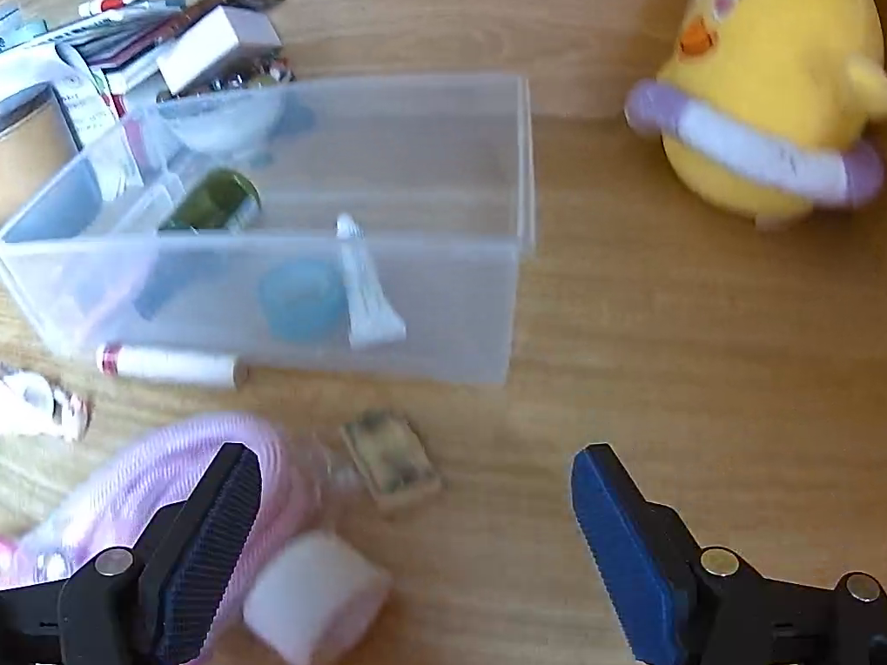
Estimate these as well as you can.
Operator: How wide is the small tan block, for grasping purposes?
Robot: approximately 2.5 centimeters
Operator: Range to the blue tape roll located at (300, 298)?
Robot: approximately 19.6 centimeters
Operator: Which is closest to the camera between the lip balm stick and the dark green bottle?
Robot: the lip balm stick
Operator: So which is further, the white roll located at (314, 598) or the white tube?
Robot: the white tube
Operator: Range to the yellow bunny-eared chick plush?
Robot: approximately 19.5 centimeters
